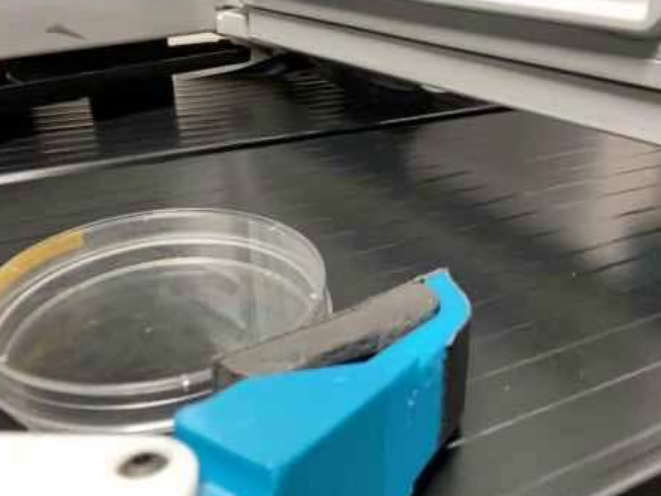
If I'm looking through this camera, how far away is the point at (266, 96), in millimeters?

450mm

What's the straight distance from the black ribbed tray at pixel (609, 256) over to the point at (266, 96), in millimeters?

271mm

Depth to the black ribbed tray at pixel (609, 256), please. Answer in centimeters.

24.8cm

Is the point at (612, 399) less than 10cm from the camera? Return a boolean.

false

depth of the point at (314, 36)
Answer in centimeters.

39.0cm

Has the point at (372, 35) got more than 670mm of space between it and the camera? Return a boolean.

false

